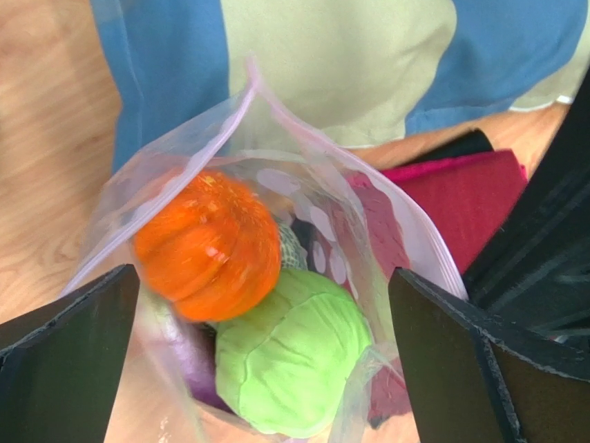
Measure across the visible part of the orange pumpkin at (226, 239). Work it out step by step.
Real size ~ 6.8 cm
Opposite edges: (166, 298), (263, 205)
Apparent size = sqrt((263 - 166)**2 + (298 - 205)**2) = 134 px
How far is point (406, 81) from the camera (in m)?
0.388
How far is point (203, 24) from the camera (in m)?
0.302
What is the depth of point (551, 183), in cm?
12.0
